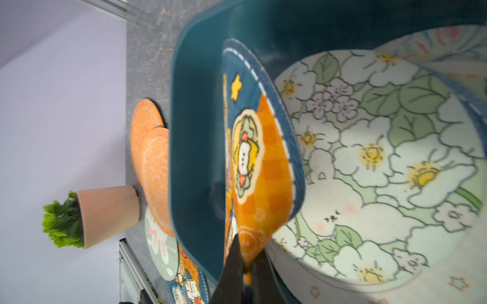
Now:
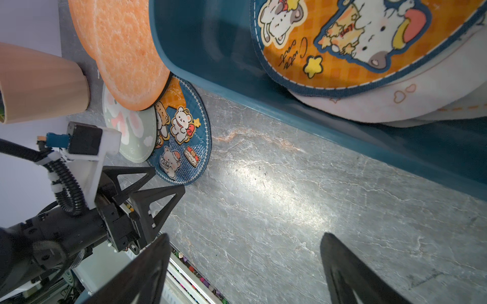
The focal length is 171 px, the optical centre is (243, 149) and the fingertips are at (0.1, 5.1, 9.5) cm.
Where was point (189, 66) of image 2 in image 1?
[194, 246]
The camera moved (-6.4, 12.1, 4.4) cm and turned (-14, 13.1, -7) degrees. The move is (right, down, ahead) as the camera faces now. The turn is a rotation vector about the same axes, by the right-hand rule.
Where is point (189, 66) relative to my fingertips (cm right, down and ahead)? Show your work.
Match in image 1: (194, 246)
Lens distortion: small, but non-square pixels can throw off triangulation
Depth by eye: about 16.2 cm
Right of the camera: about -5.1 cm
Down from the camera: about -7.3 cm
From the fingertips = (right, down, depth) - fingertips = (-5.1, -7.3, 16.2) - (0.1, 5.1, 9.5) = (-5.2, -12.4, 6.7) cm
Would closing now pinch that exact spot? no
